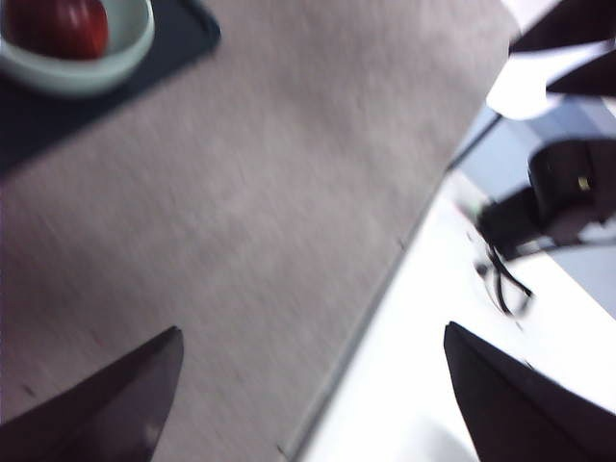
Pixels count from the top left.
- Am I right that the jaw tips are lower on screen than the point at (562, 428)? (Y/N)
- N.
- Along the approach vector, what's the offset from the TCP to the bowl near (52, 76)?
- Approximately 0.191 meters.
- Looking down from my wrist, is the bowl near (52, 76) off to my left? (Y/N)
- Y.
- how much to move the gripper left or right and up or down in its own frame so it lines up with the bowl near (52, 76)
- 0.168 meters to the left, then 0.066 meters up.
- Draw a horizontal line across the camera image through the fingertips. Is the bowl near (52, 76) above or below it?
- Above.
